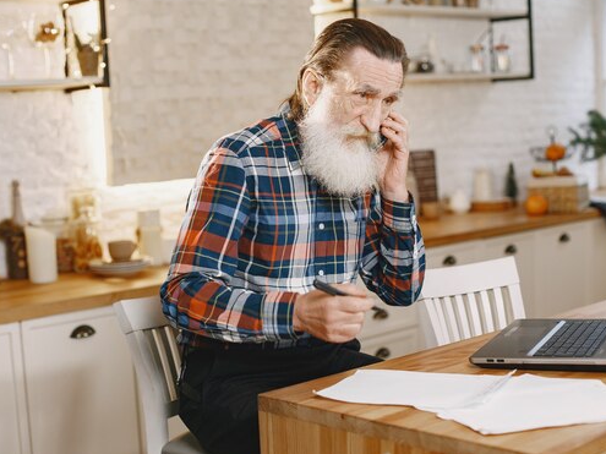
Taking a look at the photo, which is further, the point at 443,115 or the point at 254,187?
the point at 443,115

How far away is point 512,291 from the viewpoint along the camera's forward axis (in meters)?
3.05

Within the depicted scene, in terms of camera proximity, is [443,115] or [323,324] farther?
[443,115]

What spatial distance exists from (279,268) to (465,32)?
3.77 m

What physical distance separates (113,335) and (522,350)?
5.93 feet

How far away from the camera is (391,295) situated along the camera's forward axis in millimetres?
2739

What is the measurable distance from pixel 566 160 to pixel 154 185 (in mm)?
3170

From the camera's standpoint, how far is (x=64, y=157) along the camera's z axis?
13.8 feet

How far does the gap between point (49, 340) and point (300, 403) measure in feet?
5.64

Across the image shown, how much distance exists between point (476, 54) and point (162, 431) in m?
3.91

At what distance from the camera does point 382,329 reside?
14.6 ft

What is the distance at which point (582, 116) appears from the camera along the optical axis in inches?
269

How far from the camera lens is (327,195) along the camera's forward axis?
2.64 meters

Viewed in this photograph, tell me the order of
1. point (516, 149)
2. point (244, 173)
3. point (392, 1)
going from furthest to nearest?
point (516, 149) → point (392, 1) → point (244, 173)

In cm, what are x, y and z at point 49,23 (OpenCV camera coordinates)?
(-97, -78, 399)

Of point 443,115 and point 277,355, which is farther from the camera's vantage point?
point 443,115

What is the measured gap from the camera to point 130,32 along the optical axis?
13.9 ft

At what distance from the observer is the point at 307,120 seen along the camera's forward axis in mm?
2601

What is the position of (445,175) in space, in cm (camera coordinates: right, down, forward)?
(81, -29, 595)

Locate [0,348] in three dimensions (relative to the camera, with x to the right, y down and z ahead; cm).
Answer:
(-97, 39, 334)

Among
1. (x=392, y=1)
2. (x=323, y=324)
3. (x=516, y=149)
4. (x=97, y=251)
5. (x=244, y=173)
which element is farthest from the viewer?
(x=516, y=149)

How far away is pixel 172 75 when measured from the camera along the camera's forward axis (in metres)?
4.36

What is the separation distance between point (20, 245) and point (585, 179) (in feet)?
10.7
